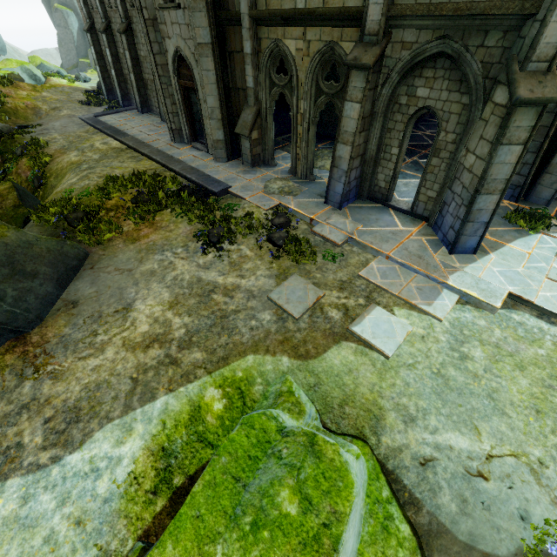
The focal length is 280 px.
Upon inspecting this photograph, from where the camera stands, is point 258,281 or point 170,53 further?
point 170,53

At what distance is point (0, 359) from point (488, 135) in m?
11.7

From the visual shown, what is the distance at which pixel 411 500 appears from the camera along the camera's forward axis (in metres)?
4.34

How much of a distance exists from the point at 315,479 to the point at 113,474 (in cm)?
333

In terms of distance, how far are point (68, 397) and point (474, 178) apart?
9927 millimetres

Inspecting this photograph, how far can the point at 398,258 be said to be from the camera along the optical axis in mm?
7504

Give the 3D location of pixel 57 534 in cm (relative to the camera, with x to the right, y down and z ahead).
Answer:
(-312, 361, 393)

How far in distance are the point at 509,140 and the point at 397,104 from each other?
3.12 m

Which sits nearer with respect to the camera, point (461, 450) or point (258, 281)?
point (461, 450)

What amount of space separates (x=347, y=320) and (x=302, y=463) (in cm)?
339

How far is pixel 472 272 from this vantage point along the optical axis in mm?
7047

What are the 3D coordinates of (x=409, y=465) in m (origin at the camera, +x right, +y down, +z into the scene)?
(2.08, 2.97, 4.43)

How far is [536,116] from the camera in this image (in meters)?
5.62

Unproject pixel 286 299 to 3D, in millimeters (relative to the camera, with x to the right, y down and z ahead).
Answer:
(199, 514, 6715)

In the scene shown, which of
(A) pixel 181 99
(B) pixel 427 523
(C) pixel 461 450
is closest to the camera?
(B) pixel 427 523

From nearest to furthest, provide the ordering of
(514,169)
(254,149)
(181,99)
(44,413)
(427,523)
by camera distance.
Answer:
(427,523) → (44,413) → (514,169) → (254,149) → (181,99)

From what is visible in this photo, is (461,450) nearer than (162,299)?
Yes

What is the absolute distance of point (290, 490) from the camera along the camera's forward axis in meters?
3.20

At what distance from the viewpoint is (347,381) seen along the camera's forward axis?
17.4 ft

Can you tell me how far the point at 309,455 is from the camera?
358 cm

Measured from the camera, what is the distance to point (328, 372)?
545cm

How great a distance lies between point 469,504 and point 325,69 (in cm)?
1078

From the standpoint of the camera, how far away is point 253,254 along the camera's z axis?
8.23m
